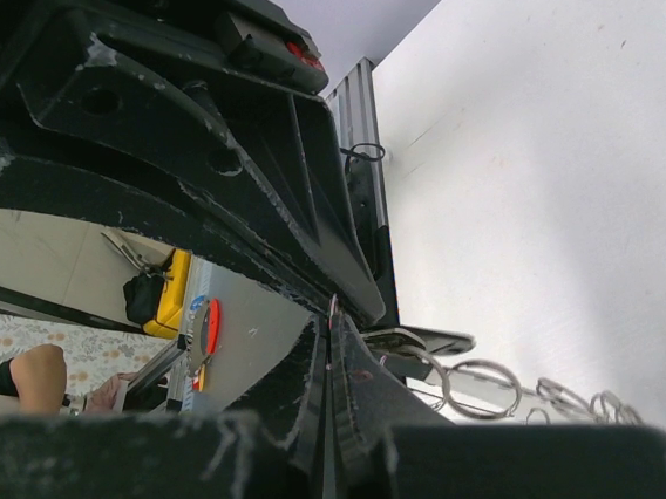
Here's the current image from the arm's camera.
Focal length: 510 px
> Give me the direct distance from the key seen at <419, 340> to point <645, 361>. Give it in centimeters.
20.8 cm
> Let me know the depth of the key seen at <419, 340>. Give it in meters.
0.174 m
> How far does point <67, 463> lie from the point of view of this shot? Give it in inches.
1.2 in
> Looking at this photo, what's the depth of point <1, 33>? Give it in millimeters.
106 mm
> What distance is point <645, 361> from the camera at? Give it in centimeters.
30.2 cm
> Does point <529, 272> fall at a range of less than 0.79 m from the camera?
yes
